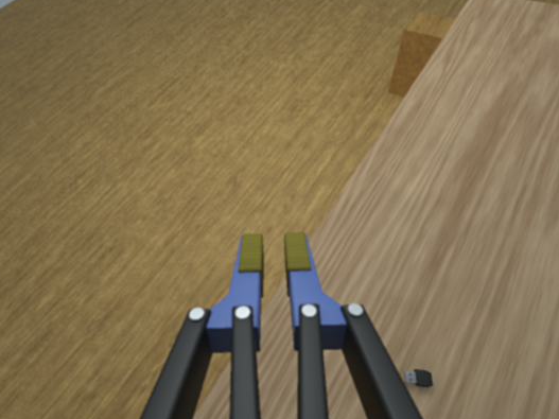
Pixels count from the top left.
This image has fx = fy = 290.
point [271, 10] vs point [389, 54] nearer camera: point [389, 54]
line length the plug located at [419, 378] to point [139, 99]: 7 ft
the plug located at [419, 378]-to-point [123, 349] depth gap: 3 ft
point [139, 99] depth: 7 ft
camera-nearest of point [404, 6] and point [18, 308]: point [18, 308]
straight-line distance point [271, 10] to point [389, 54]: 4 ft
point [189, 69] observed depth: 7 ft
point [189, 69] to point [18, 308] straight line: 6 ft
